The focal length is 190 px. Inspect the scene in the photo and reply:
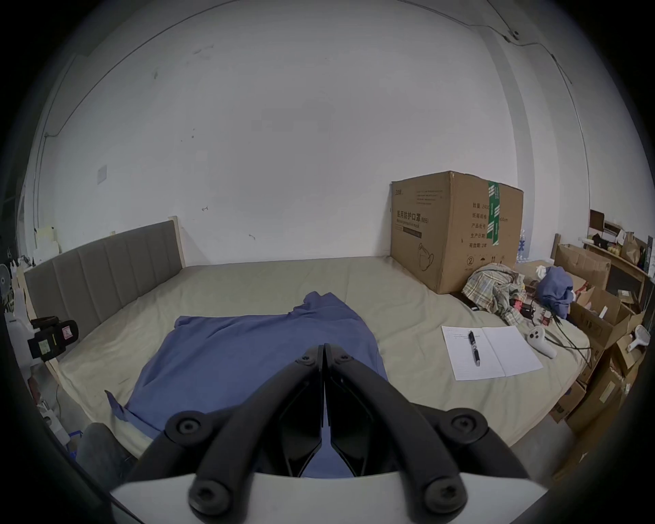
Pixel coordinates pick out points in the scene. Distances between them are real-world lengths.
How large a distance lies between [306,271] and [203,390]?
0.76 metres

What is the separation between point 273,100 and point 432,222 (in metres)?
1.19

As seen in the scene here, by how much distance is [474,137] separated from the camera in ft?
3.25

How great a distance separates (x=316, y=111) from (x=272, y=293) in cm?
110.2

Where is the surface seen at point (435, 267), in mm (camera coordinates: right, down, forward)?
(458, 20, 743)

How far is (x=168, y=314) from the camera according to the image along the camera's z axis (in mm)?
573

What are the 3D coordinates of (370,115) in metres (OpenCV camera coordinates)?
(0.275, -0.939, 0.986)

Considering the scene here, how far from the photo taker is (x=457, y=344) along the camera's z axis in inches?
16.82

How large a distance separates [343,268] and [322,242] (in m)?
0.28

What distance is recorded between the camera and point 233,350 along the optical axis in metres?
0.44

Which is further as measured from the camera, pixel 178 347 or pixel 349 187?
pixel 349 187

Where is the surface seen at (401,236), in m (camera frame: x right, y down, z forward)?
(0.433, -0.155, 1.080)

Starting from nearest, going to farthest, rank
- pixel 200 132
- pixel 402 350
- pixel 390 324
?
pixel 402 350 → pixel 390 324 → pixel 200 132

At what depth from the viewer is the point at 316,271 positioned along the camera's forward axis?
3.341 feet

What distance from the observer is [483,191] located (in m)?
0.59

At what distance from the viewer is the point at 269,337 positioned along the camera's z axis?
500 millimetres

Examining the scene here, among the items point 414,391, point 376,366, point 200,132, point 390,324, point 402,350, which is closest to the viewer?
point 414,391

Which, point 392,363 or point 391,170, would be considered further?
point 391,170

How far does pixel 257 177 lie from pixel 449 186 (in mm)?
1053

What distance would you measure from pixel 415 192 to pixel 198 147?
4.593 ft

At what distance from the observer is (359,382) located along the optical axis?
67mm

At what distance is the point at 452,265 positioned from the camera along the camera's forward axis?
2.240ft

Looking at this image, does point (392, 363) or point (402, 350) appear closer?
point (392, 363)
